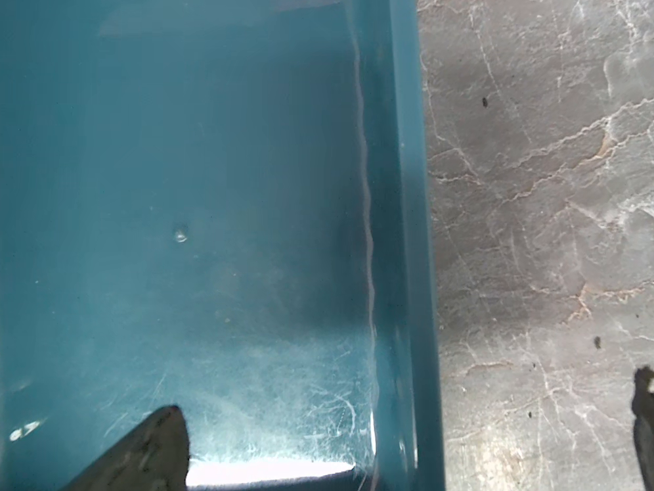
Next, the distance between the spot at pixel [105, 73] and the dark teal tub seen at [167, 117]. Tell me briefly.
~2.7 centimetres

